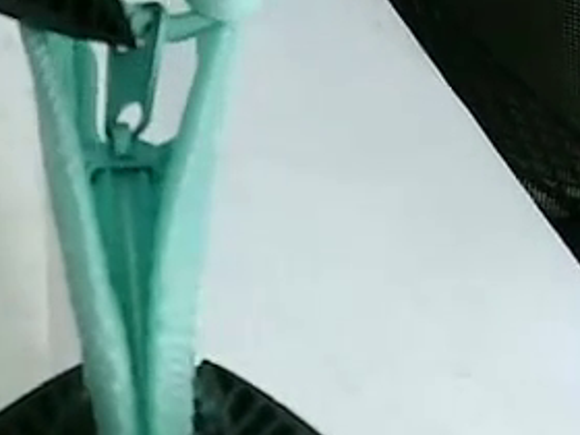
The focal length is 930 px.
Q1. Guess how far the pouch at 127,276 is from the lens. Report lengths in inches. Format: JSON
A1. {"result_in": 5.2}

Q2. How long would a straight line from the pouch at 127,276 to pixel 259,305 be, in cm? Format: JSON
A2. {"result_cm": 25.3}

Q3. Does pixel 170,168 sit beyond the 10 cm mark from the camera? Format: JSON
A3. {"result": true}

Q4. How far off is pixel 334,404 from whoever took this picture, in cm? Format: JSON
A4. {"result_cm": 38.6}

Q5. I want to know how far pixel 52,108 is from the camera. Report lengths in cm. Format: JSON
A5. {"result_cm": 13.3}

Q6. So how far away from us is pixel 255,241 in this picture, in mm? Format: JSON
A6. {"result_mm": 395}

